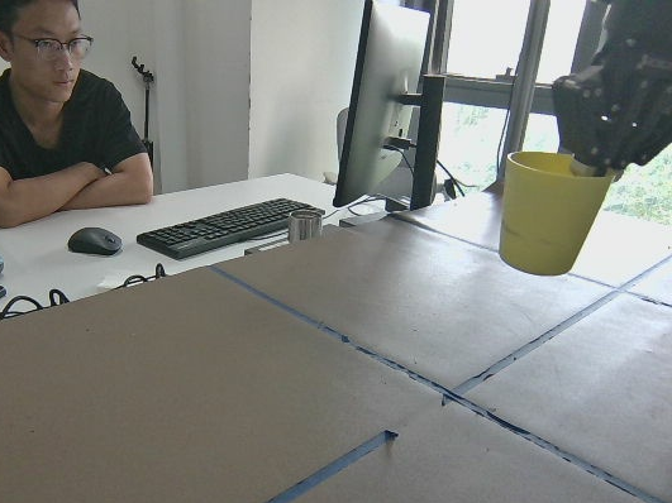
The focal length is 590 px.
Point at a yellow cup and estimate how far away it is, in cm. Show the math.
Pixel: (552, 205)
Edges: (547, 274), (560, 155)
Apparent size = √((560 - 547)² + (274 - 155)²) = 120 px
Actual size ≈ 11.5 cm
Depth = focal length × actual size / apparent size = 590 × 11.5 / 120 = 56.5 cm
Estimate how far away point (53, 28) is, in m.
1.166
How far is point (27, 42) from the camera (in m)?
1.171
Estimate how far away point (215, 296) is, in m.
0.740
